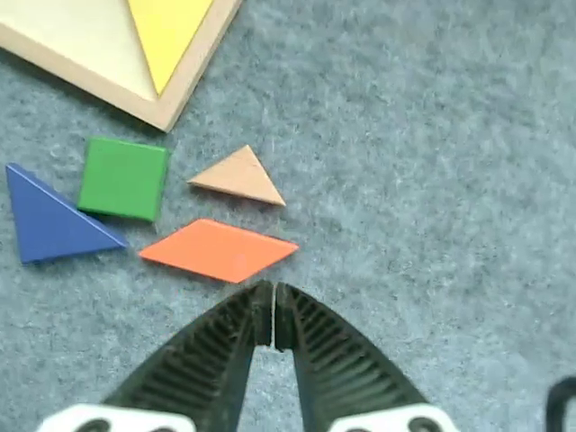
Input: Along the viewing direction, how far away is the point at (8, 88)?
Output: 0.192 m
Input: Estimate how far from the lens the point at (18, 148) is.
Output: 0.193 m
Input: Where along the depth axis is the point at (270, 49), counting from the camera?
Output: 0.200 m
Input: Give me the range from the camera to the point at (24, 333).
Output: 0.193 m
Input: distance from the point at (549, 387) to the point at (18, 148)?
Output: 0.289 m
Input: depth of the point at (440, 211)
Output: 0.205 m
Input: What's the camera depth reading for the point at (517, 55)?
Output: 0.208 m
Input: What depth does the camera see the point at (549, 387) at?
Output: 0.209 m
